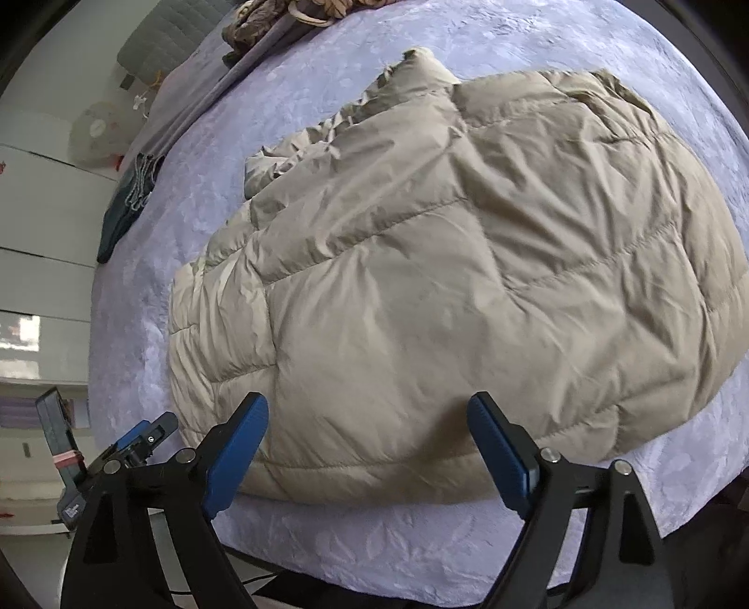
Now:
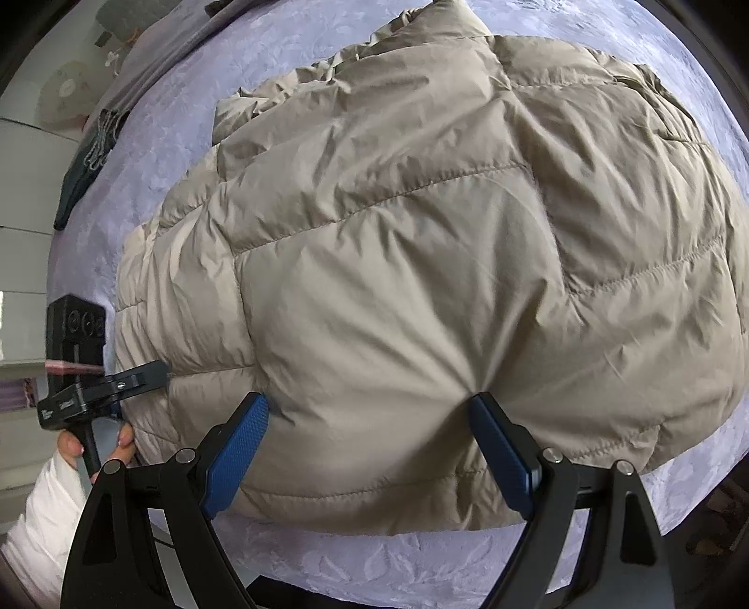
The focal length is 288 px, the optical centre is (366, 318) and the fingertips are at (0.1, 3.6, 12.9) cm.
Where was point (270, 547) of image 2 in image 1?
[290, 531]
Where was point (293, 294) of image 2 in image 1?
[299, 311]
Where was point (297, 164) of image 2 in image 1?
[302, 217]
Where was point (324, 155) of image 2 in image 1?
[320, 210]
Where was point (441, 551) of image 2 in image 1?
[430, 528]
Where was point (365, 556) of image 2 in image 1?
[366, 533]
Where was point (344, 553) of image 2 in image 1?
[349, 531]
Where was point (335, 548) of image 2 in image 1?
[343, 526]
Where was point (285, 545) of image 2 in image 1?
[303, 528]
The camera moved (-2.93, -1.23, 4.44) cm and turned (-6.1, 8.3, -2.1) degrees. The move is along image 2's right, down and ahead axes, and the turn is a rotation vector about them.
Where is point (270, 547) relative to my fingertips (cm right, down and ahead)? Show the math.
Same point in image 1: (290, 531)
Lens distortion: too large to triangulate
Depth by eye ≈ 15.8 cm
Right of the camera ≈ -7.4 cm
Down from the camera ≈ 17.5 cm
Offset = (right, down, depth) - fingertips = (-7.4, 17.5, 15.8) - (0.1, 3.6, 12.9) = (-7.5, 13.9, 2.9) cm
If I closed now, would that point be between the fingertips? no
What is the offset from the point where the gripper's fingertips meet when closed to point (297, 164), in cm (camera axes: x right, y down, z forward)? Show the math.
Same point in image 1: (302, 217)
Lens distortion: too large to triangulate
Depth by eye ≈ 11.5 cm
Right of the camera ≈ -3.2 cm
Down from the camera ≈ -7.0 cm
Offset = (right, down, depth) - fingertips = (-3.2, -7.0, 11.5) - (0.1, 3.6, 12.9) = (-3.3, -10.6, -1.4) cm
If I closed now, would that point be between the fingertips? no
